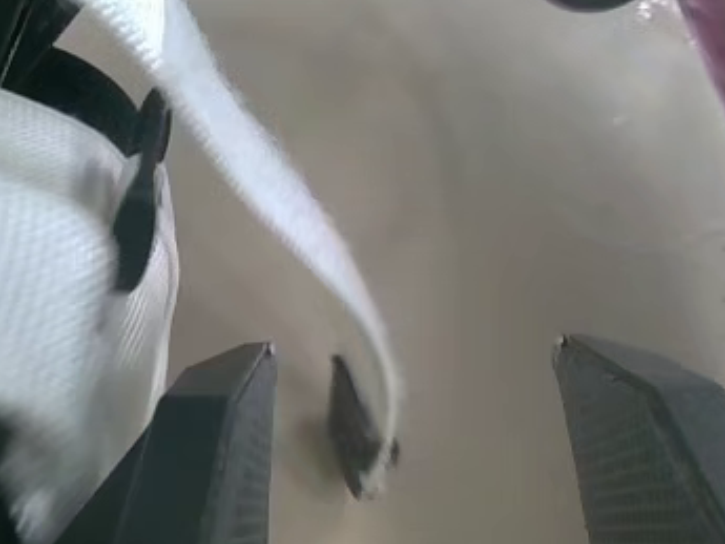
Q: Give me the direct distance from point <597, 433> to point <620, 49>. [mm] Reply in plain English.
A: Around 233 mm.
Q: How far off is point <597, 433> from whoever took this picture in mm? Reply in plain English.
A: 85 mm from the camera.
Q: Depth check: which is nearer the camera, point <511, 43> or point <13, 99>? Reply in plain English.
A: Point <13, 99> is nearer the lens.
